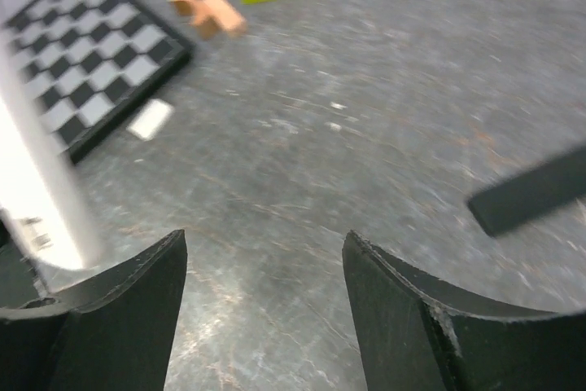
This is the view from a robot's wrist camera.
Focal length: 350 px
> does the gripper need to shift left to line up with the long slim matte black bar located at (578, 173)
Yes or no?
No
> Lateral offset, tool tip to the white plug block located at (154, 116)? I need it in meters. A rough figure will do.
left: 0.13
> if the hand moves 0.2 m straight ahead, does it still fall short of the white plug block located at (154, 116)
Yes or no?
Yes
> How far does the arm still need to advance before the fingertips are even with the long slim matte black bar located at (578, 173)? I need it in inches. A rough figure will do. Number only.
4
